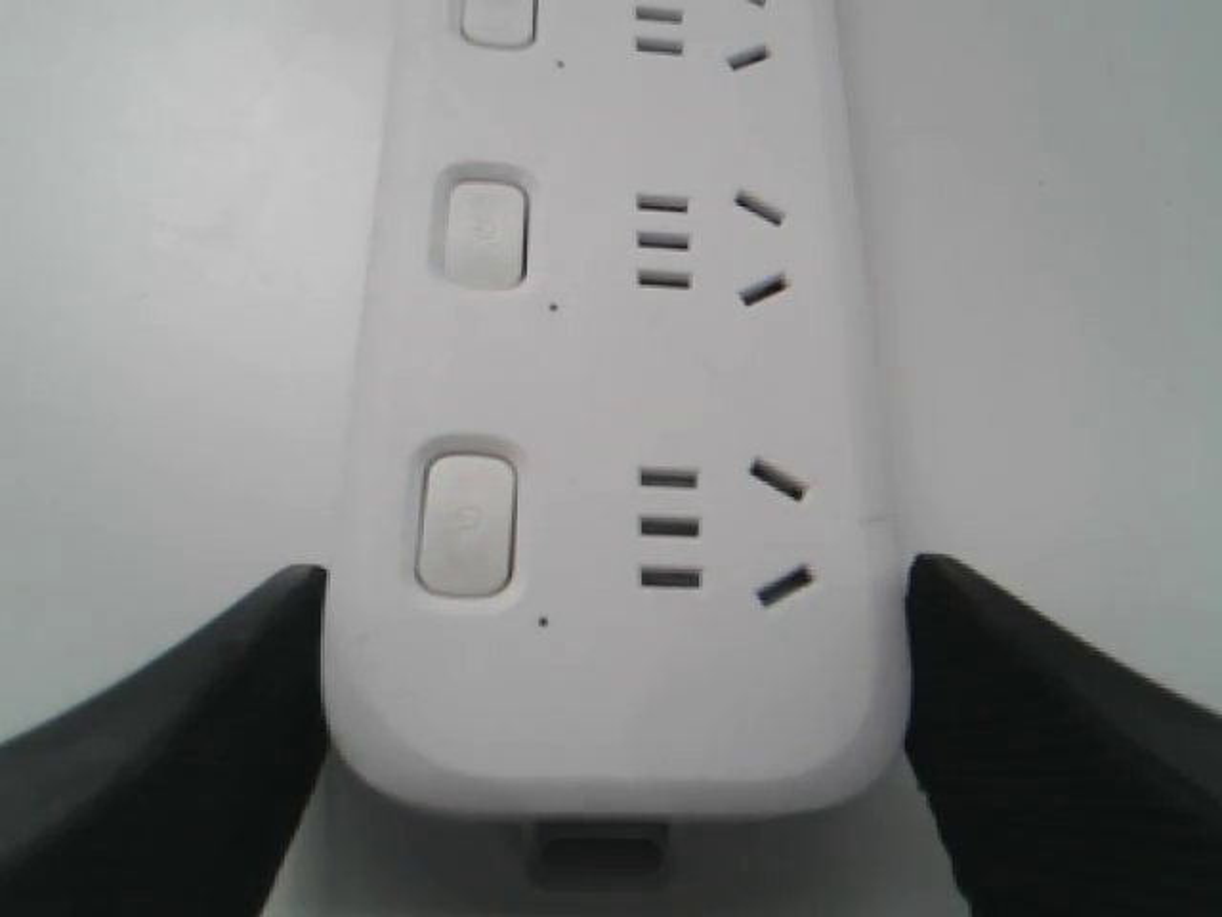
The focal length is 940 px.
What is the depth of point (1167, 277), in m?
0.170
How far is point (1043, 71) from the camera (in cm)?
18.6
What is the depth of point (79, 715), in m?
0.082
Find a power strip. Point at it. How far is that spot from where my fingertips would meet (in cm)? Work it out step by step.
Where the fingertips would meet: pixel (621, 666), depth: about 12.0 cm
Power strip: pixel (617, 597), depth: about 10.9 cm
Ahead = object depth - fingertip depth = 10.9 - 12.0 = -1.1 cm
Right of the fingertips: about -0.1 cm
Down from the fingertips: about -1.1 cm
Distance = sqrt(ahead^2 + right^2 + down^2) = sqrt((-1.1)^2 + (-0.1)^2 + (-1.1)^2) = 1.6 cm
